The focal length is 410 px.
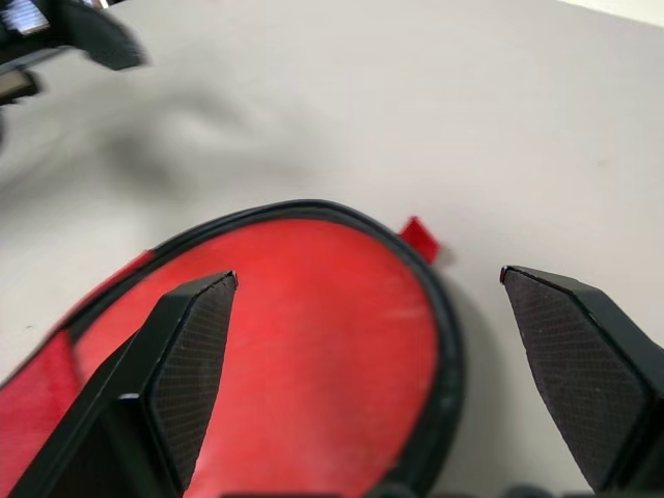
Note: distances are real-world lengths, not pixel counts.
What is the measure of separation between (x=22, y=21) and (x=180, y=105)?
0.528 ft

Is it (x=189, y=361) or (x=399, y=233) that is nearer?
(x=189, y=361)

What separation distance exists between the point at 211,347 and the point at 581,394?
0.07m

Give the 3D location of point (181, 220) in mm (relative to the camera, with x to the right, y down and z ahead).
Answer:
(-95, -18, 267)

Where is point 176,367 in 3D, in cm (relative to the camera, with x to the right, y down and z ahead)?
(-2.5, 2.0, 6.7)

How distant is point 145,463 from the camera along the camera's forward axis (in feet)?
0.20

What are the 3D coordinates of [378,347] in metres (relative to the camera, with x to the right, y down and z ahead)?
(0.023, 0.044, 0.182)

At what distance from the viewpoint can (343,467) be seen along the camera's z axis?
15.5 cm

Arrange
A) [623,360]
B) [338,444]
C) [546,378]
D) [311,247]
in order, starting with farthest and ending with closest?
[311,247] > [338,444] > [546,378] > [623,360]

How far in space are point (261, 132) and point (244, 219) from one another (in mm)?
109

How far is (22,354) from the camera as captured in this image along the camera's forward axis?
0.720 ft

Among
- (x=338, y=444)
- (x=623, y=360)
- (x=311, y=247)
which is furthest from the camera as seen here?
(x=311, y=247)

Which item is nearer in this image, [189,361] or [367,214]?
[189,361]

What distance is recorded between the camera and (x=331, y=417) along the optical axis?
0.17 m

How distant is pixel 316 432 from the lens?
0.535ft

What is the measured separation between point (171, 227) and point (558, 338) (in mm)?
237

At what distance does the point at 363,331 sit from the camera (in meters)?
0.19

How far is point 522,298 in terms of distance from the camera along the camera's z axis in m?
0.10

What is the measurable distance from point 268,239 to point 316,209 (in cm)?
3.5

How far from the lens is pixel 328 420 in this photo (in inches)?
6.52

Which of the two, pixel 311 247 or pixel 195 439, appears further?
pixel 311 247

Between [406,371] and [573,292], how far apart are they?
0.350 feet

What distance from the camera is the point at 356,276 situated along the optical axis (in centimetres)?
20.7
